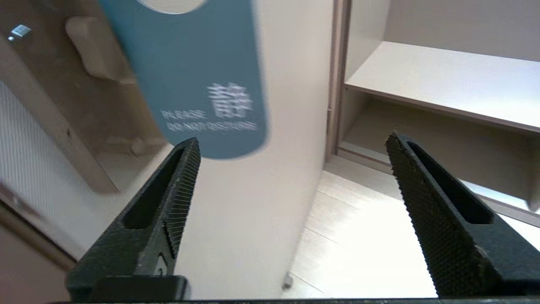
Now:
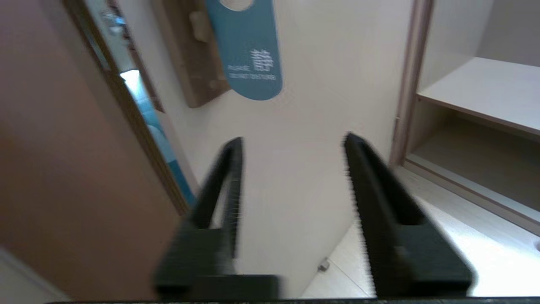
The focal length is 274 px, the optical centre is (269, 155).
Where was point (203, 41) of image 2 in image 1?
[107, 78]
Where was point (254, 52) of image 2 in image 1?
[213, 88]
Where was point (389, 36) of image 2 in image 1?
[319, 27]
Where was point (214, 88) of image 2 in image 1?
[141, 153]
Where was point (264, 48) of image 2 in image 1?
[234, 82]
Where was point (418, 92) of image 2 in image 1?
[345, 81]
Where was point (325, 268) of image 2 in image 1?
[289, 285]
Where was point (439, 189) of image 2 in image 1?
[374, 172]
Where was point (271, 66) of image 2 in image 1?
[247, 108]
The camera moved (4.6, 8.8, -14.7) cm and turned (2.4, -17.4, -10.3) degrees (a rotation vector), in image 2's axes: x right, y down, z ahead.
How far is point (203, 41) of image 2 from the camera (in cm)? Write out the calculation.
Same point in image 1: (107, 78)
Lens distortion: small
Without the rotation = (107, 78) rotated by (-2.4, 17.4, 10.3) degrees = (218, 81)
Parallax in y = 81 - 41 = 40 px
Pixels from centre = 81 - 155 = -74 px
Depth = (focal length × move down - pixels from centre × move ahead) / parallax = (274 × 8.8 - (-74) × (-14.7)) / 40 = (2411.2 - 1087.8) / 40 = 1323.4 / 40 = 33.1 cm
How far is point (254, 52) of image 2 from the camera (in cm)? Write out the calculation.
Same point in image 1: (213, 88)
Lens distortion: small
Without the rotation = (213, 88) rotated by (-2.4, 17.4, 10.3) degrees = (308, 99)
Parallax in x = 308 - 254 = 54 px
Pixels from centre = 308 - 269 = 39 px
Depth = (focal length × move right - pixels from centre × move ahead) / parallax = (274 × 4.6 - 39 × (-14.7)) / 54 = (1260.4 - (-573.3)) / 54 = 1833.7 / 54 = 34.0 cm
